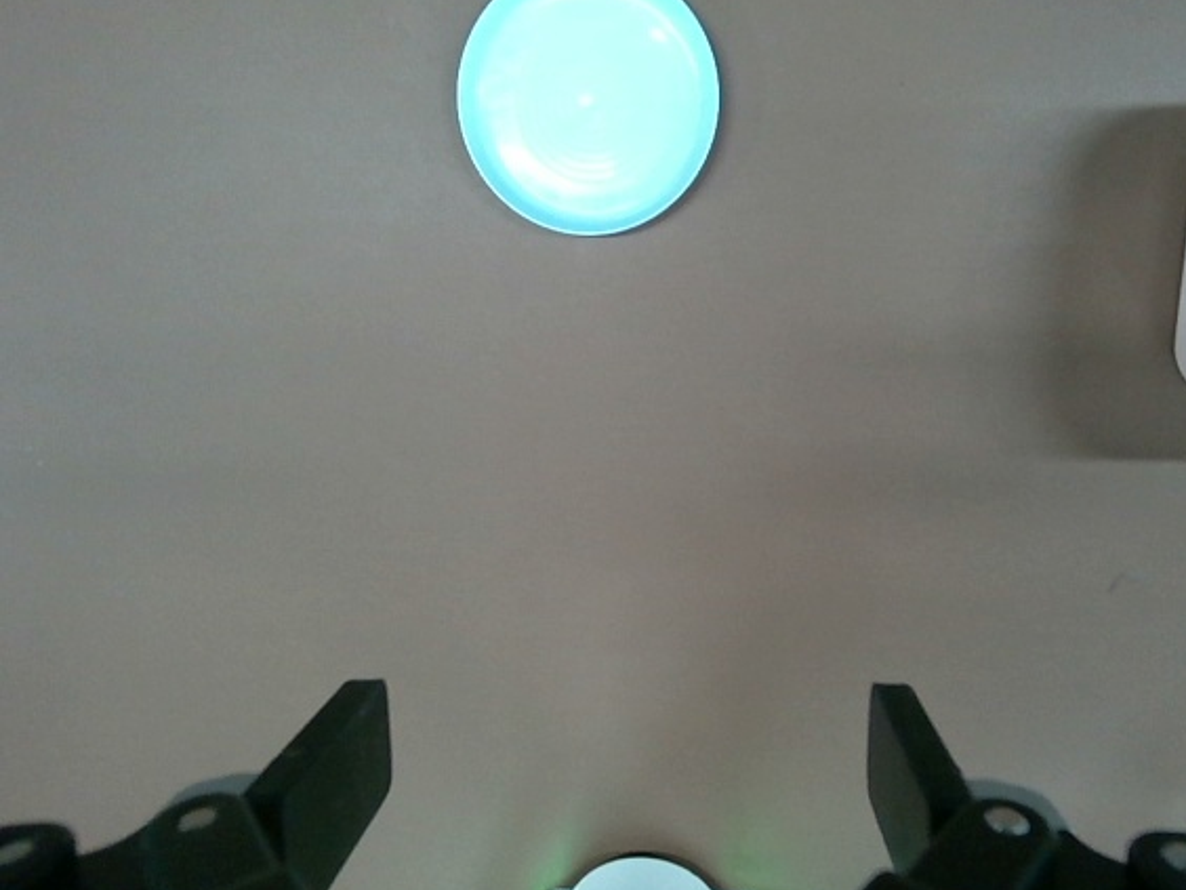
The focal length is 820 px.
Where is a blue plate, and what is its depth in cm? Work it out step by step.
Position in the image: (585, 74)
Edges: (457, 96), (718, 96)
Apparent span = 718 - 457 = 261 px
Actual span: about 18.5 cm
Depth = focal length * actual span / apparent span = 820 * 18.5 / 261 = 58.1 cm
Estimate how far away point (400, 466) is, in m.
0.65
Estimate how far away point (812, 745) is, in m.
0.69
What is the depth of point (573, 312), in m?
0.62
